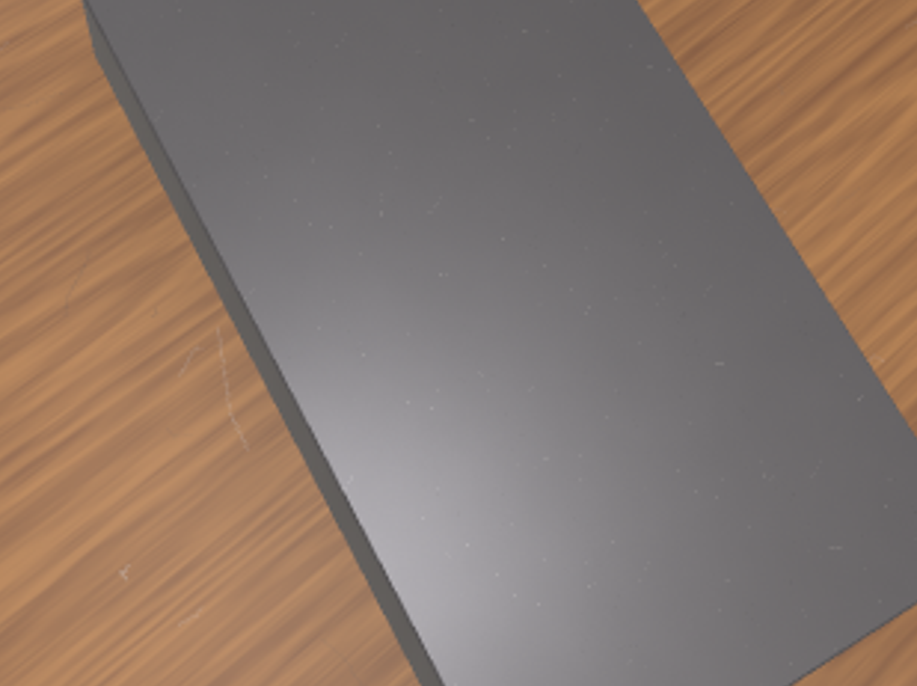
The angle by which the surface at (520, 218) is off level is 0 degrees.
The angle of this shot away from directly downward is 17 degrees.
